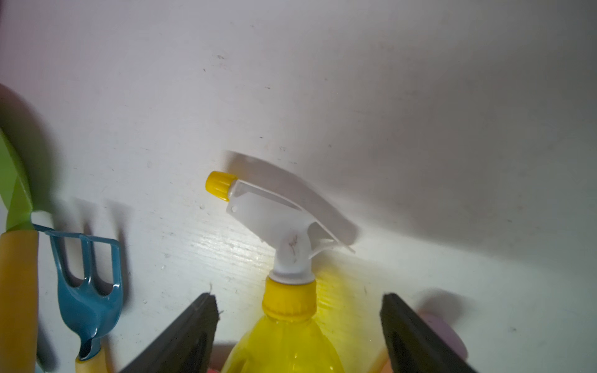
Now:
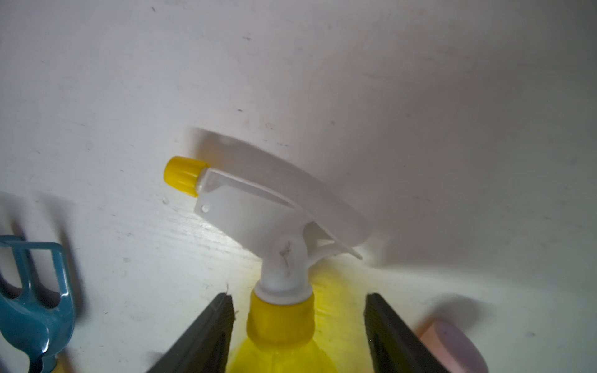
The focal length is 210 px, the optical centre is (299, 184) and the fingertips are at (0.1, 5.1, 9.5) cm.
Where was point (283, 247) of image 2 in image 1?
[291, 240]
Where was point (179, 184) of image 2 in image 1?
[216, 191]
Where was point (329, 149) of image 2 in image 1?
[327, 165]
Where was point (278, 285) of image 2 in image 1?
[287, 269]
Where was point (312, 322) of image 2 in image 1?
[314, 302]
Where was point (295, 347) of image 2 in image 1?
[300, 319]
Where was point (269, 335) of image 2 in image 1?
[279, 308]
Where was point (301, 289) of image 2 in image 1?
[305, 274]
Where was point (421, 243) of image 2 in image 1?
[404, 242]
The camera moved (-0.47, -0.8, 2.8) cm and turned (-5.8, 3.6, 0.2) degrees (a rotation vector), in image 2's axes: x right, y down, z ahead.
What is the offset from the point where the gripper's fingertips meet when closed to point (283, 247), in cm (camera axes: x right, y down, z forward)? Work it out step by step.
In image 1: (291, 240)
Lens distortion: small
With the camera's turn undone = (291, 240) rotated by (5.8, -3.6, -0.2) degrees = (278, 218)
Shift in y = 218 - 247 = -29 px
Pixels from centre = 218 - 184 = 34 px
Depth = (focal length · move down - pixels from centre · move ahead) / shift = (210 · (-0.8) - 34 · 2.8) / (-29) = (-168 - 95.2) / (-29) = -263.2 / (-29) = 9.1 cm
Right of the camera = (x - centre x) · depth / focal length = (283 - 299) · 9.1 / 210 = -0.7 cm
Down from the camera = (y - centre y) · depth / focal length = (247 - 184) · 9.1 / 210 = 2.7 cm
Offset = (right, down, depth) - fingertips = (-0.7, 2.7, 9.1) - (0.1, 5.1, 9.5) = (-0.8, -2.4, -0.4) cm
Between the fingers? no
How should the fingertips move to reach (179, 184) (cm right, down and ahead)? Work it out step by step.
In image 1: (216, 191)
Lens distortion: small
With the camera's turn undone = (216, 191) rotated by (5.8, -3.6, -0.2) degrees = (200, 170)
Shift in x = 200 - 179 = 21 px
Pixels from centre = 200 - 299 = -99 px
Depth = (focal length · move right - pixels from centre · move ahead) / shift = (210 · (-0.47) - (-99) · 2.8) / 21 = (-98.7 - (-277.2)) / 21 = 178.5 / 21 = 8.5 cm
Right of the camera = (x - centre x) · depth / focal length = (179 - 299) · 8.5 / 210 = -4.9 cm
Down from the camera = (y - centre y) · depth / focal length = (184 - 184) · 8.5 / 210 = 0.0 cm
Offset = (right, down, depth) - fingertips = (-4.9, 0.0, 8.5) - (0.1, 5.1, 9.5) = (-5.0, -5.1, -1.0) cm
Between the fingers? no
